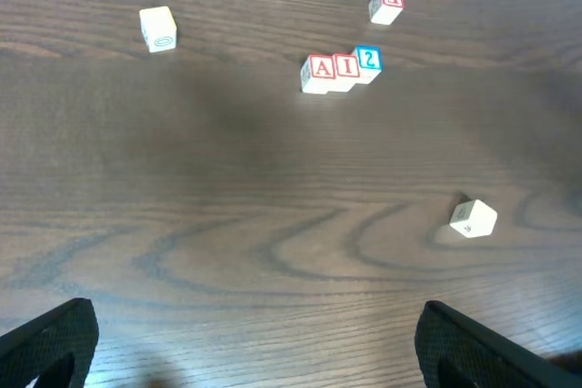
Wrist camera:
The lateral and vertical move bringing the gripper in line with the block seen at column 158, row 27 is 0.097 m to the left and 0.069 m up.
The axial distance from the jaws to the block seen at column 158, row 27 is 0.321 m.
